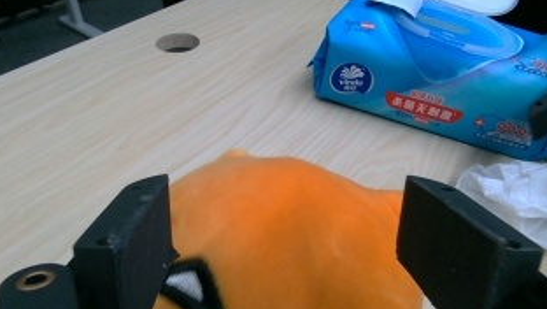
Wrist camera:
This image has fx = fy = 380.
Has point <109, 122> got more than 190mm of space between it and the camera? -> Yep
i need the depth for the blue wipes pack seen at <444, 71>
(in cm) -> Approx. 30.1cm
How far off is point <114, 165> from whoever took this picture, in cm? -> Approx. 28.4cm
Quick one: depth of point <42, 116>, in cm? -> Approx. 32.3cm
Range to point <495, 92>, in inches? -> Approx. 11.5in
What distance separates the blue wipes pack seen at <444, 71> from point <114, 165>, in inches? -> Approx. 10.3in
